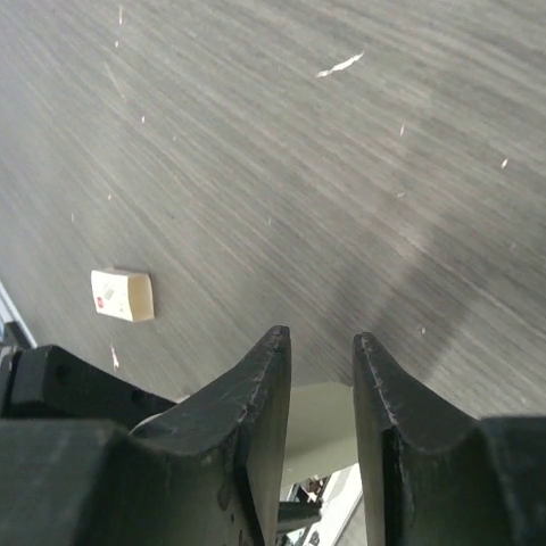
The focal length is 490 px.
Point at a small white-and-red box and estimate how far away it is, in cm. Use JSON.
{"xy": [123, 295], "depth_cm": 32.4}
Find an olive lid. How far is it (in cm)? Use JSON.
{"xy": [327, 415], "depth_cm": 19.6}
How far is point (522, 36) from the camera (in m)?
0.155
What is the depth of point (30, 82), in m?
0.415
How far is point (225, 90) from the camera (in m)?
0.252
